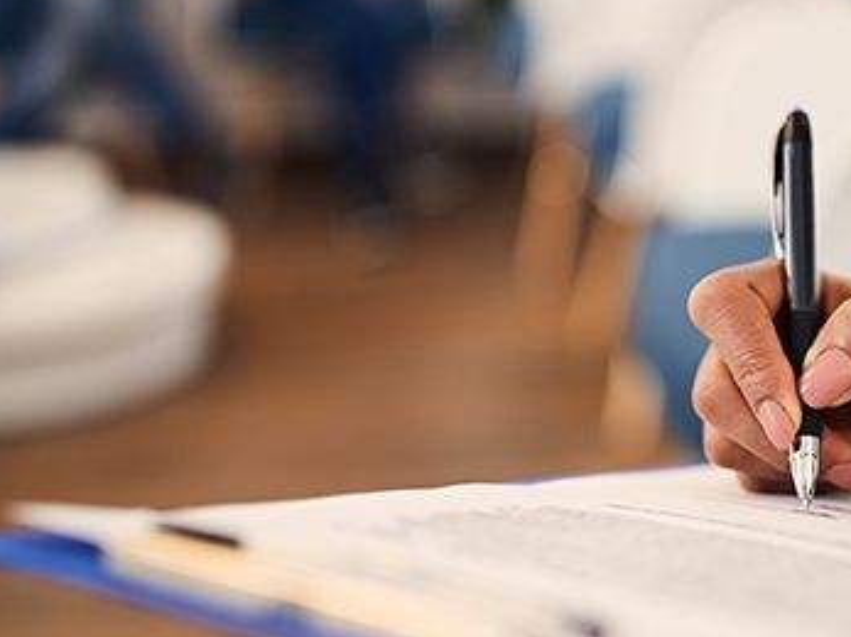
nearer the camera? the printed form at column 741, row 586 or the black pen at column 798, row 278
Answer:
The printed form, I think.
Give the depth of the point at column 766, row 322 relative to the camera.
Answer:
About 860 millimeters from the camera.
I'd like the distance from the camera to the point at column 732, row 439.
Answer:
Maybe 865 millimeters.
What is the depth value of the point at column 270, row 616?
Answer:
About 684 millimeters from the camera.
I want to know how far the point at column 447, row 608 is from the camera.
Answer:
I'd say 663 millimeters.
